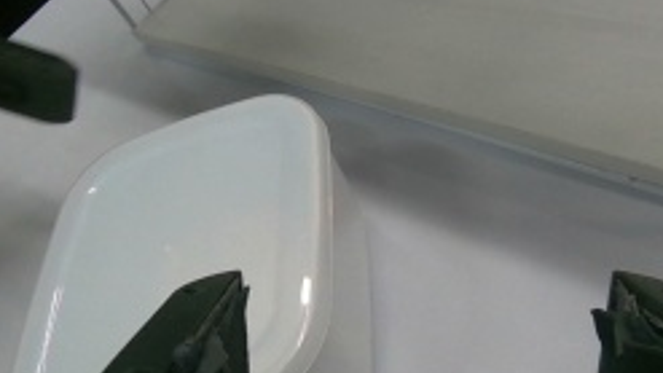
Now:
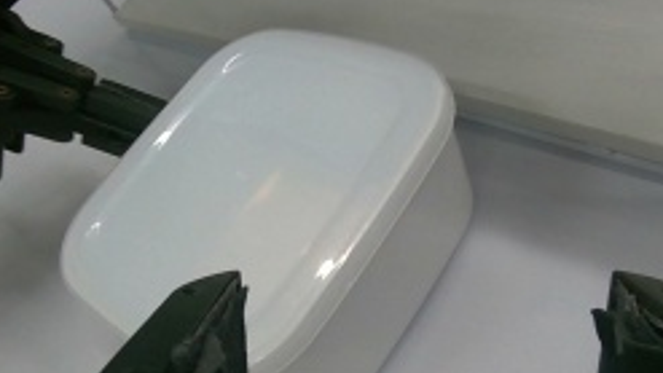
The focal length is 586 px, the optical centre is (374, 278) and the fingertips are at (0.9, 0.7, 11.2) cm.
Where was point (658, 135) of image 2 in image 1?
out of view
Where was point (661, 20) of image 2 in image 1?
out of view
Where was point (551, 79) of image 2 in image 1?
[568, 106]
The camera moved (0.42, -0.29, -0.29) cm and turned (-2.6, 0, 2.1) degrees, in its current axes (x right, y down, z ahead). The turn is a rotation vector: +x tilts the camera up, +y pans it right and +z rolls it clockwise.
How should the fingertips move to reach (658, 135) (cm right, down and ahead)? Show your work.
In image 1: out of view, so can't triangulate
Depth ≈ 19.9 cm
Right of the camera = (x − centre x) × depth ÷ focal length = (658 − 374) × 19.9 ÷ 586 = 9.6 cm
Down from the camera = (y − centre y) × depth ÷ focal length = (135 − 278) × 19.9 ÷ 586 = -4.9 cm
Offset = (right, down, depth) − fingertips = (9.6, -4.9, 19.9) − (0.9, 0.7, 11.2) = (8.7, -5.6, 8.7) cm
Would the fingertips close on that exact spot? no
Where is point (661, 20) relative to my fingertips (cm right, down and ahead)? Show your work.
In image 1: out of view, so can't triangulate
Depth ≈ 22.2 cm
Right of the camera ≈ 11.0 cm
Down from the camera ≈ -9.9 cm
Offset = (right, down, depth) − fingertips = (11.0, -9.9, 22.2) − (0.9, 0.7, 11.2) = (10.1, -10.6, 11.0) cm
Would the fingertips close on that exact spot? no
